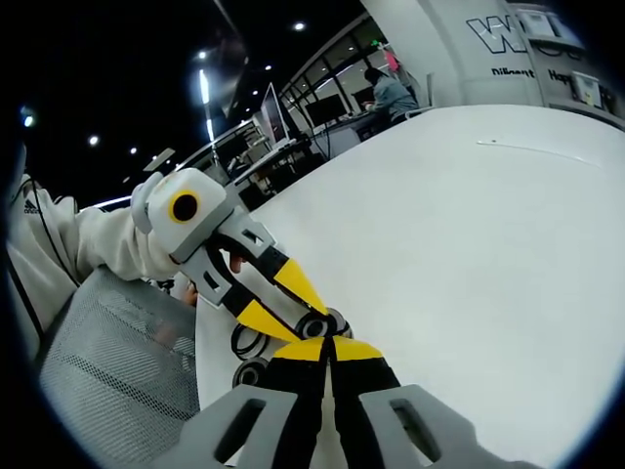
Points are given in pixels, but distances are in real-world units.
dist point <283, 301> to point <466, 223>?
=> I'd say 20.3 centimetres.
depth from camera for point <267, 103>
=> Its depth is about 72.8 centimetres.
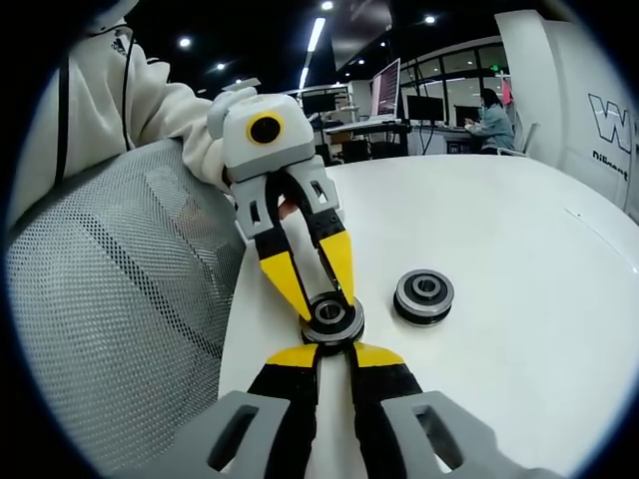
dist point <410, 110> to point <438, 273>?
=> I'd say 268.1 centimetres.
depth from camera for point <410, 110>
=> Its depth is about 204.0 centimetres.
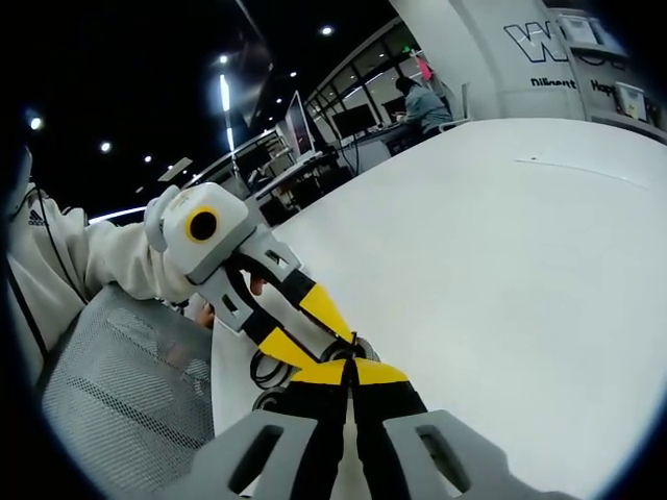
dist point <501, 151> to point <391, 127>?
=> I'd say 193.4 centimetres.
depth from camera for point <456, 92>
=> Its depth is about 153.4 centimetres.
